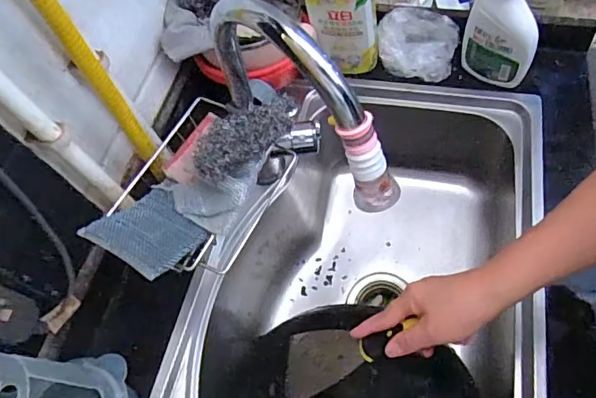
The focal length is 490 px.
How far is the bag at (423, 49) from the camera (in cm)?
75.5
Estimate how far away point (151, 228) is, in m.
0.46
